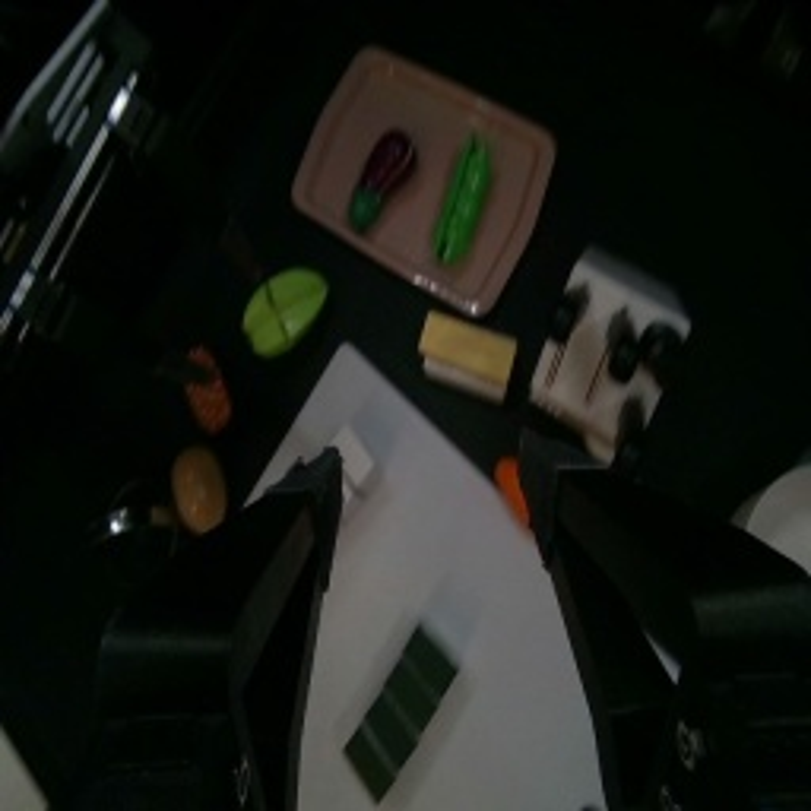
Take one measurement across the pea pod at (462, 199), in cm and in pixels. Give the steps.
True size ≈ 3.0 cm
Opposite edges: (449, 195), (482, 206)
Size in pixels = √((482 − 449)² + (206 − 195)²) = 35 px
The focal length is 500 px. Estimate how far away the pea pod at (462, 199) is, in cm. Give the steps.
Depth = focal length × true size ÷ size in pixels = 500 × 3.0 ÷ 35 = 42.9 cm
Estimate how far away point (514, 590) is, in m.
0.39
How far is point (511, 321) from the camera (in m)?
0.44
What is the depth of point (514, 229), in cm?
44.4
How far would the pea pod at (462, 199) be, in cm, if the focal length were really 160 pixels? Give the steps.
Depth = focal length × true size ÷ size in pixels = 160 × 3.0 ÷ 35 = 13.7 cm
